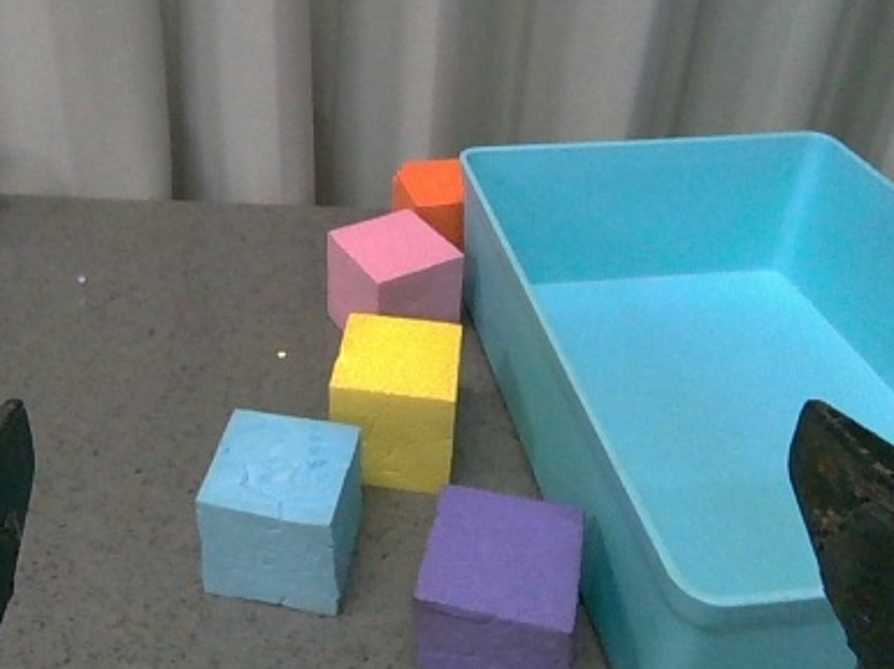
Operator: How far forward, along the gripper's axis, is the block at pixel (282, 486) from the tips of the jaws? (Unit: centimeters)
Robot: 20.3 cm
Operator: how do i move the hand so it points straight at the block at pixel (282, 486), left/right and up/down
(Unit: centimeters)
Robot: left 2.3 cm / down 22.1 cm
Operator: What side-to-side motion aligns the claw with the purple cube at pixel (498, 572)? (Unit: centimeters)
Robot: right 5.9 cm
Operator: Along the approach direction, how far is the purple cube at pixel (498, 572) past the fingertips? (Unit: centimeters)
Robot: 15.5 cm
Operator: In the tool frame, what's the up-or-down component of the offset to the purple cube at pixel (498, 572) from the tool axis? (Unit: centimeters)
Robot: down 21.6 cm
